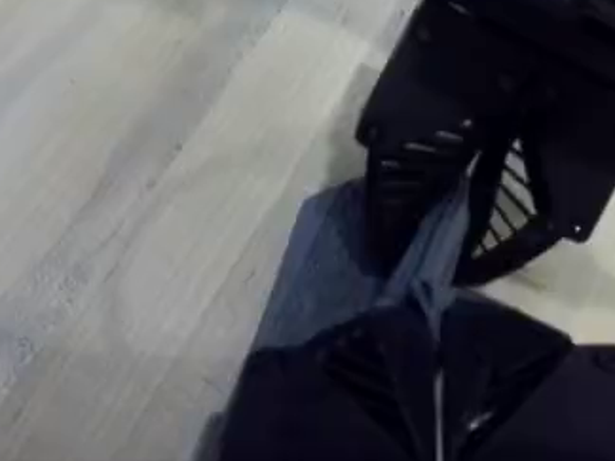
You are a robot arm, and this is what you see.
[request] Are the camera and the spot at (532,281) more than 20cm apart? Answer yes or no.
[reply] Yes
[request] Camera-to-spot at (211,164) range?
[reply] ~32.3cm
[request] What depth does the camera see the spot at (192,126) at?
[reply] ~32.6cm
